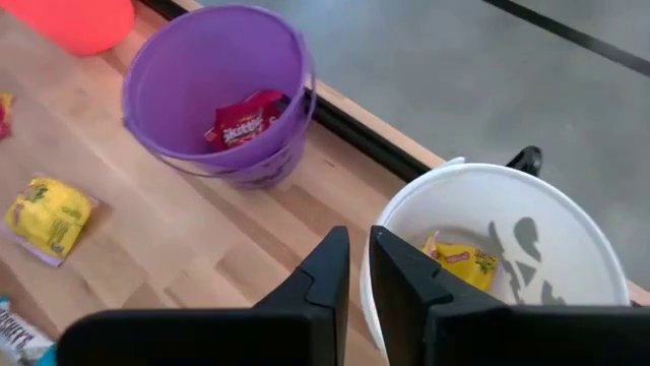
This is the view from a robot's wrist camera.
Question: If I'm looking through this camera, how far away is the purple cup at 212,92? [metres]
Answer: 0.340 metres

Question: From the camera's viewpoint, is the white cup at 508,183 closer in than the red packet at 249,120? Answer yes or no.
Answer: yes

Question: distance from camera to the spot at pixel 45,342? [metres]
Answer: 0.295 metres

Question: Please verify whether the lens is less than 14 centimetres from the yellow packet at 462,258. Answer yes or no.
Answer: no

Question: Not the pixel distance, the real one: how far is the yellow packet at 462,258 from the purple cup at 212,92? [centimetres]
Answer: 29.1 centimetres

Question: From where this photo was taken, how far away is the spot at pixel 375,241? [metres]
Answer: 0.093 metres

